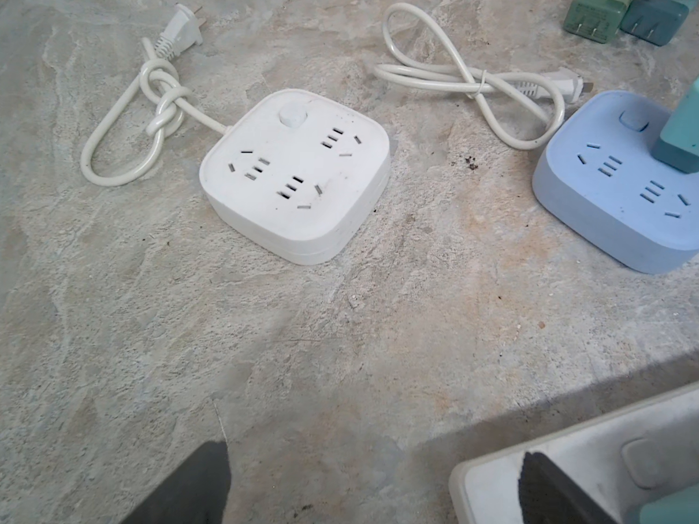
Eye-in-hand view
Q1. From the viewpoint of someone looking out from the camera, is the blue block at [660, 7] on their left or right?
A1. right

Q2. If arms enter from the left and right edges of the photo and the nearer arm always does the grasp, should the left arm take the blue block at [660, 7]?
A2. no

